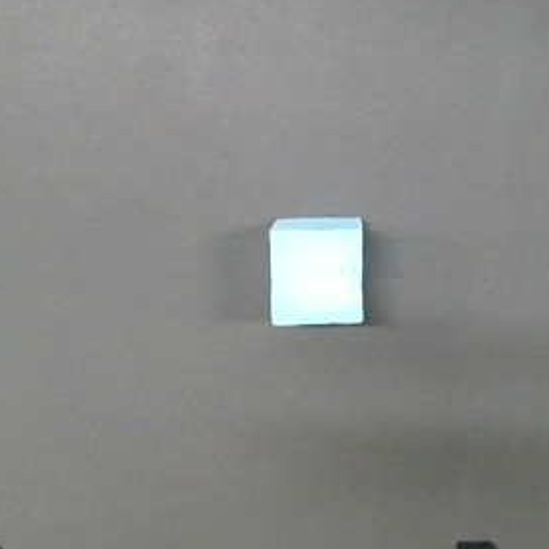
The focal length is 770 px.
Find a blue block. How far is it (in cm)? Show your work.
Position in the image: (319, 253)
Opposite edges: (271, 271), (361, 271)
Size in the image = 361 - 271 = 90 px
Real size ≈ 5.7 cm
Distance = focal length × real size / size in the image = 770 × 5.7 / 90 = 48.8 cm
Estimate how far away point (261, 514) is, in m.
0.588
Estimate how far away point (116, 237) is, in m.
0.552
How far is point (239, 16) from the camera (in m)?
0.514
